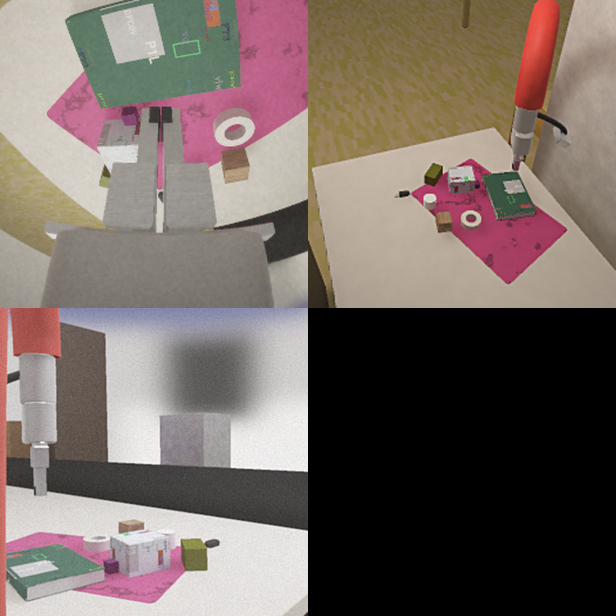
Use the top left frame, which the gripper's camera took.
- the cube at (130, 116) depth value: 11.4 in
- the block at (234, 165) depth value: 13.4 in
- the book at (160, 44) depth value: 8.3 in
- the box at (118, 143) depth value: 11.3 in
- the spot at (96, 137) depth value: 13.9 in
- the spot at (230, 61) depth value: 8.7 in
